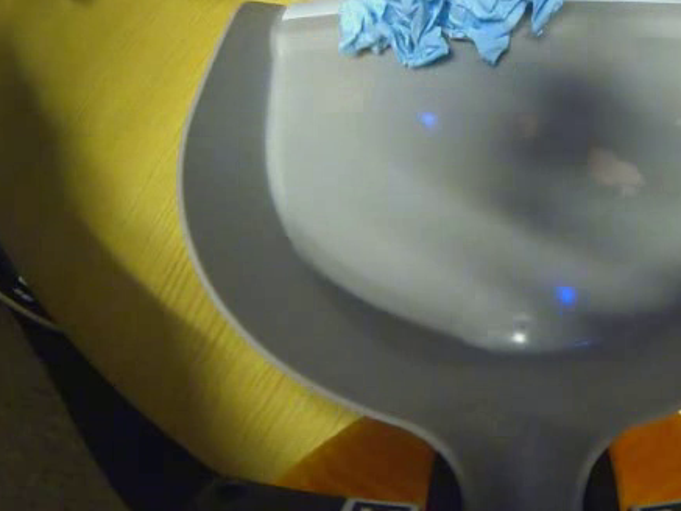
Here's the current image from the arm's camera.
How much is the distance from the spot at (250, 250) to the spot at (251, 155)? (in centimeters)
4.1cm

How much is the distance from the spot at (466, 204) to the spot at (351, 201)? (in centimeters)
4.0cm

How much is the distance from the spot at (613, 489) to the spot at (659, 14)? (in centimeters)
16.8cm

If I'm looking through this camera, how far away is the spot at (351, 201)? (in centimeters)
17.1cm

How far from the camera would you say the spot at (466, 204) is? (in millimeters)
158mm

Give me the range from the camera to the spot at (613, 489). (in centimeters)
8.0cm

